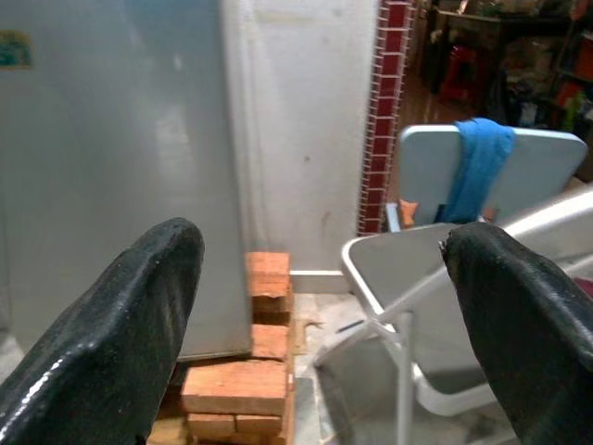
[INFO] depth to point x=329, y=365: 1029 mm
[INFO] measured depth of point x=505, y=401: 76 mm
[INFO] closer to viewer point x=45, y=356 vs point x=421, y=291: point x=45, y=356
[INFO] distance from camera to point x=271, y=100: 946 mm
[INFO] measured depth of point x=43, y=43: 454 mm
[INFO] depth to point x=323, y=339: 1108 mm
